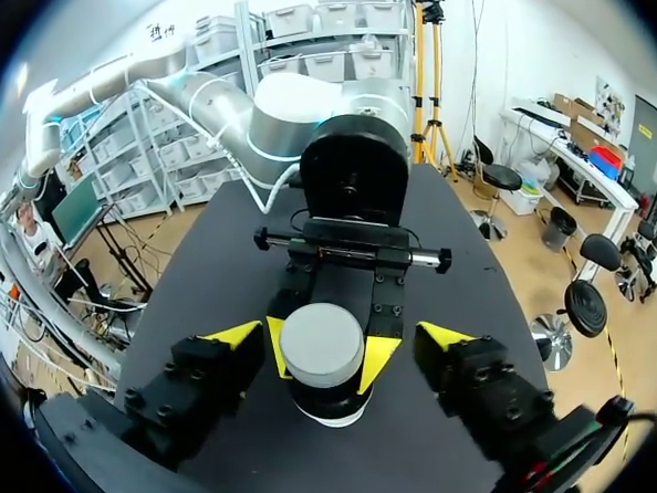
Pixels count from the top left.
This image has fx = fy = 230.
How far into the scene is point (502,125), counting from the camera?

Around 164 centimeters.

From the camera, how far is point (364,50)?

Around 111 centimeters.

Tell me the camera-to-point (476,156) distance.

Around 122 centimeters.

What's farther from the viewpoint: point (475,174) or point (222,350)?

Point (475,174).

